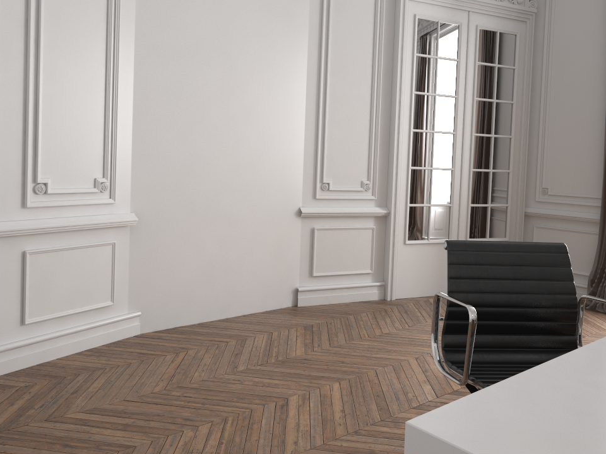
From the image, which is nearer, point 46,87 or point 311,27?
point 46,87

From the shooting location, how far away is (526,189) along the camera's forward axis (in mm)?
5603

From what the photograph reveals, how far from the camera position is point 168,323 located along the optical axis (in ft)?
12.9

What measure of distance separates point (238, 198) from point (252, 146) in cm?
41

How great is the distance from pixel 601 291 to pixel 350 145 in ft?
8.30

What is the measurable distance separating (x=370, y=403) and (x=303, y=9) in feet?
9.98

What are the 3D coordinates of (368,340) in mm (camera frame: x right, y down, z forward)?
(442, 763, 3859)

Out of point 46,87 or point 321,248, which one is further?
point 321,248

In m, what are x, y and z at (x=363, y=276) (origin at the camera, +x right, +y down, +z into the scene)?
(0.53, 0.43, 4.93)

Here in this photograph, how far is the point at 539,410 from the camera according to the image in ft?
3.55

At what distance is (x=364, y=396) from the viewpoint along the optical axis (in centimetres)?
294

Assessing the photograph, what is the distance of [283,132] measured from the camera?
14.4 feet

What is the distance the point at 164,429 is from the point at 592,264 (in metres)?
4.24

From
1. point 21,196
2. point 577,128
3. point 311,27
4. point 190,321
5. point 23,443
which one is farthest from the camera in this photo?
point 577,128

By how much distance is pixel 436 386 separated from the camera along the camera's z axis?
312cm

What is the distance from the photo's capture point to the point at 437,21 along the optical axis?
16.0ft

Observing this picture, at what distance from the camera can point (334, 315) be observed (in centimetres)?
443

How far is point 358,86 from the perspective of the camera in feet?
15.3

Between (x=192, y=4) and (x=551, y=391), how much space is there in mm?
3411

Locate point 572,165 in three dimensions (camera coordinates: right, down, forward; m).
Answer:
(2.54, -0.58, 5.24)

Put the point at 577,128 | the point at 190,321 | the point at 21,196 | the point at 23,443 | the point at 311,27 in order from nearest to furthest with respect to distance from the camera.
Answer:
1. the point at 23,443
2. the point at 21,196
3. the point at 190,321
4. the point at 311,27
5. the point at 577,128

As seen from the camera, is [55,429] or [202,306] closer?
[55,429]

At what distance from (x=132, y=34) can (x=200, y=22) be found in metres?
0.52
